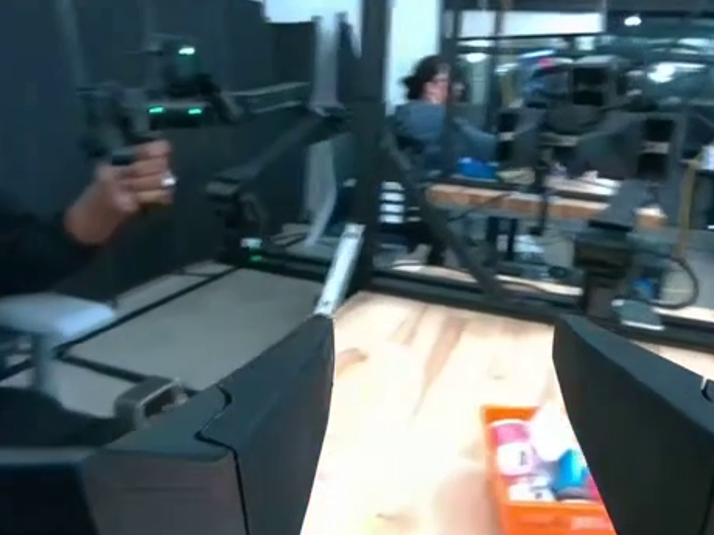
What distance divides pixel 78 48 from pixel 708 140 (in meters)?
3.898

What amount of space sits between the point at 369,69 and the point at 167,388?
496 millimetres

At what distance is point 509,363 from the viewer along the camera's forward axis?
60.7 centimetres

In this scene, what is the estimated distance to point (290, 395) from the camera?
0.258 feet

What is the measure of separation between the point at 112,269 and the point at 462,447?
274.4 centimetres

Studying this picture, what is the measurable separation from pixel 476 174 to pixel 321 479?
1731 mm

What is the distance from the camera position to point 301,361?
3.37 inches

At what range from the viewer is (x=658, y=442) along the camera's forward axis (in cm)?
6.7

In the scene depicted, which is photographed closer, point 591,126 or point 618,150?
point 618,150

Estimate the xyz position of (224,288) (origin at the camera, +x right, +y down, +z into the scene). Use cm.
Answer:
(-74.4, 11.8, 299.4)

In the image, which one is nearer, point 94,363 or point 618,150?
point 618,150

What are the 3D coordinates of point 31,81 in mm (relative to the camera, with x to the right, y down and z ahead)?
(-1345, -775, 2226)

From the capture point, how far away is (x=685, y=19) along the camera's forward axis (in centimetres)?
342.2

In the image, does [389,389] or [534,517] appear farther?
[389,389]

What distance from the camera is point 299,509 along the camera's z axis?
0.086 metres

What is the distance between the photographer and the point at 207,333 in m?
2.452

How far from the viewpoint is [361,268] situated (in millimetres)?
804
